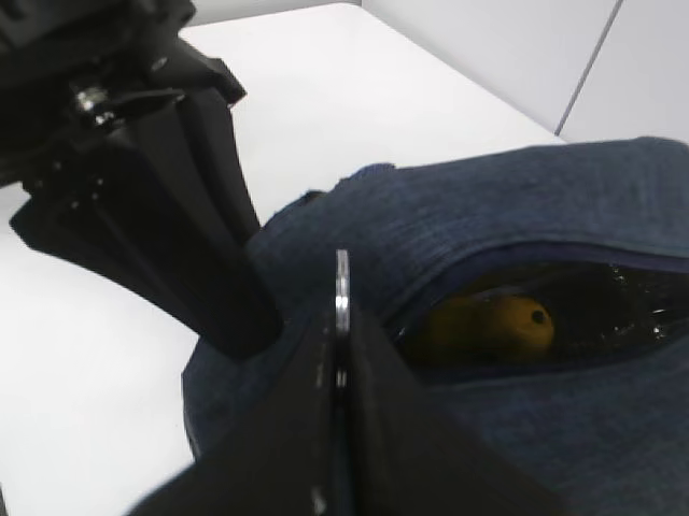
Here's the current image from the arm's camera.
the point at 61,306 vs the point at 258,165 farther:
point at 258,165
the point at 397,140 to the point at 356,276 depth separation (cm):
49.3
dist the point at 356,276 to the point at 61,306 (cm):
33.1
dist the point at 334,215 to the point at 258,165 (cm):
44.1
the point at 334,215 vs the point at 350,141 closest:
point at 334,215
